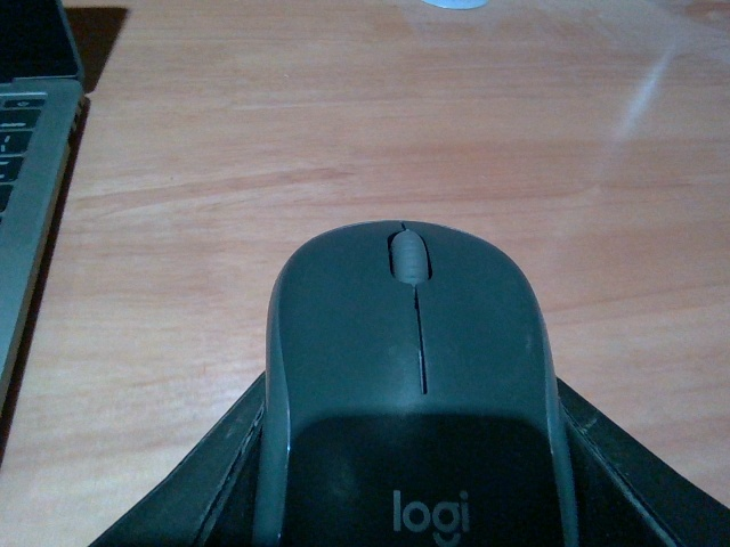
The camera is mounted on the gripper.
Query: Does the mouse @ column 411, row 365 or point column 391, row 64 sit farther from the camera?
Result: Farther: point column 391, row 64
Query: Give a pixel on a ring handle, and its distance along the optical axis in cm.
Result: I can't see the ring handle here.
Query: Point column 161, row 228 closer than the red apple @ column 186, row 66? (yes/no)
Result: I don't see any red apple in this image.
